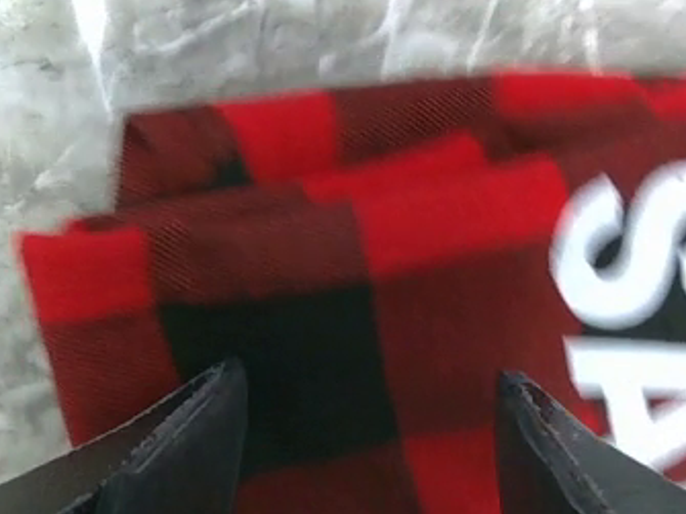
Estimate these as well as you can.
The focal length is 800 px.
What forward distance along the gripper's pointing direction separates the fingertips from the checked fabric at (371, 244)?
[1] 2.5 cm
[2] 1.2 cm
1
